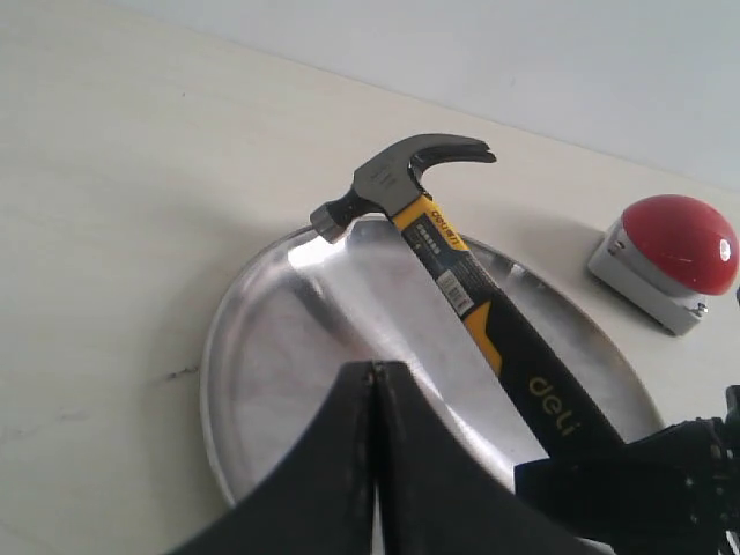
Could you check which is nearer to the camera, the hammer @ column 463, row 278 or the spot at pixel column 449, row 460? The spot at pixel column 449, row 460, by the look of it.
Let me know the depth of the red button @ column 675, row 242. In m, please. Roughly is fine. Roughly 0.39 metres.
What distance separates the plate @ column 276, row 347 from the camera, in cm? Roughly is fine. About 29 centimetres from the camera.
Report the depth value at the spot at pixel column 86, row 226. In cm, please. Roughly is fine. I'd estimate 31 centimetres.
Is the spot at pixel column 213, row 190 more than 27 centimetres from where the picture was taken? Yes.
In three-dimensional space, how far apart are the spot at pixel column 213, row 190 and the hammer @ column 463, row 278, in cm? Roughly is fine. Close to 21 centimetres.
